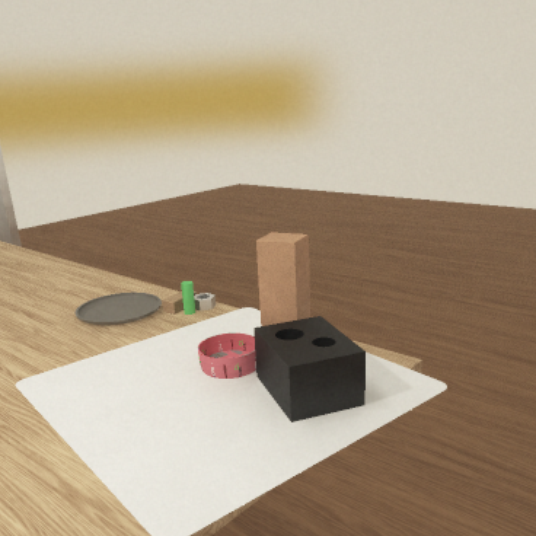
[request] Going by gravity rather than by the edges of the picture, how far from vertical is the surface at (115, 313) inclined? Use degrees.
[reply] 86 deg
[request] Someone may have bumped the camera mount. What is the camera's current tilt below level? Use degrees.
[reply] 16 deg
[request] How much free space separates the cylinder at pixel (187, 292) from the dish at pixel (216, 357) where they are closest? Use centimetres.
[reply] 18.9 cm
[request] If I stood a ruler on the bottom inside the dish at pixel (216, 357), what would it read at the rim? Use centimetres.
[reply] 2.7 cm
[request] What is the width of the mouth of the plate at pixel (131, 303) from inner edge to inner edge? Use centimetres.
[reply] 14.7 cm
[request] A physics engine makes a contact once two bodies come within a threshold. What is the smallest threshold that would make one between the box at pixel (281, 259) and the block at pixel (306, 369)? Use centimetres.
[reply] 0.8 cm
